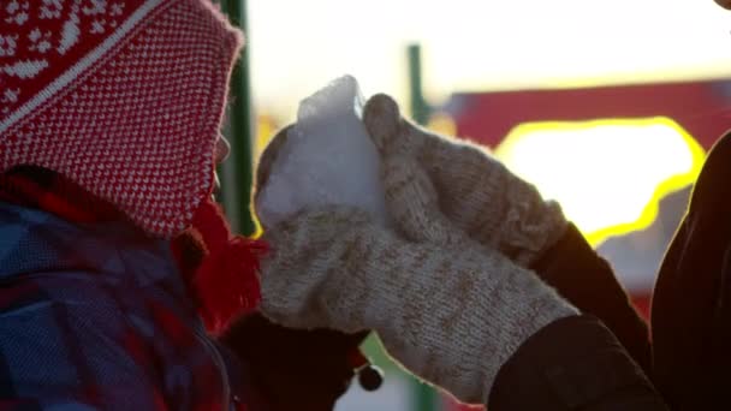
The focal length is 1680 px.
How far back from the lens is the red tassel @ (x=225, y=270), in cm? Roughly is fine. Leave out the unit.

125

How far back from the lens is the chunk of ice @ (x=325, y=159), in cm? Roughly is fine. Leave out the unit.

127

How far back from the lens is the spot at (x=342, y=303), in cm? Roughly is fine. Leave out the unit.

120

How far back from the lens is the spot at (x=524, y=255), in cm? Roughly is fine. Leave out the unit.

133

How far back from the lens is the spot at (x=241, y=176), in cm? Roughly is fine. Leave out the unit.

184

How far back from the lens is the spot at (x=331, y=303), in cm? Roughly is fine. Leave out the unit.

121

